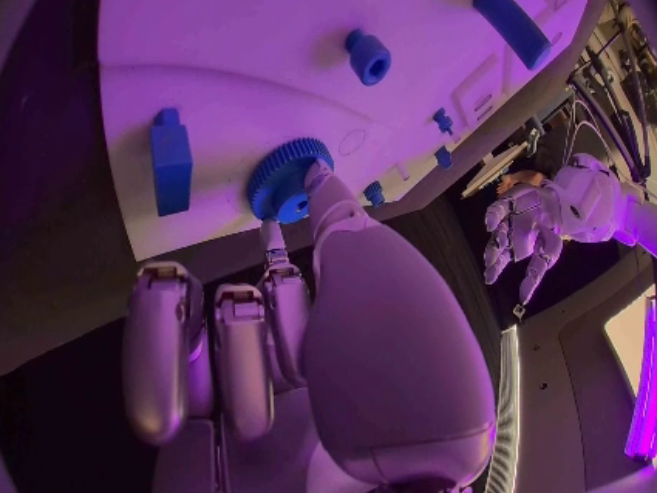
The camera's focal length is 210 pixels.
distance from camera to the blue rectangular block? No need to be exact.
2 in from the camera.
